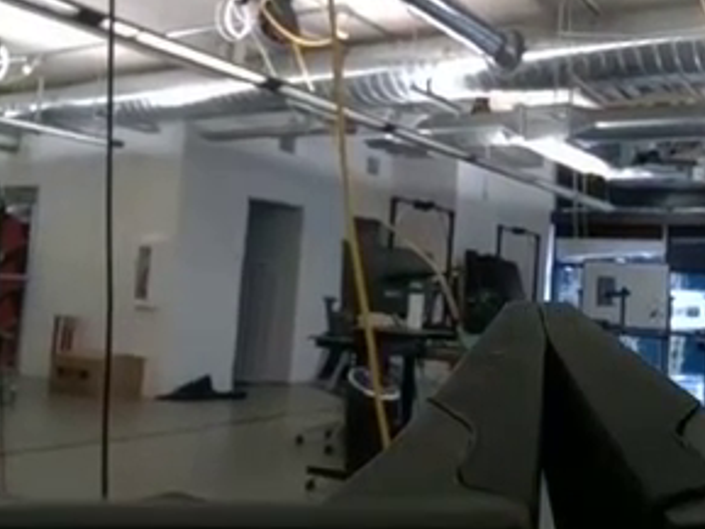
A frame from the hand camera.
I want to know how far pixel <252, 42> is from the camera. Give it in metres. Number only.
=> 5.52
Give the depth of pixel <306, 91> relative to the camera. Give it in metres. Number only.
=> 5.84
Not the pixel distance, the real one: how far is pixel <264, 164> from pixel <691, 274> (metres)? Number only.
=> 3.60
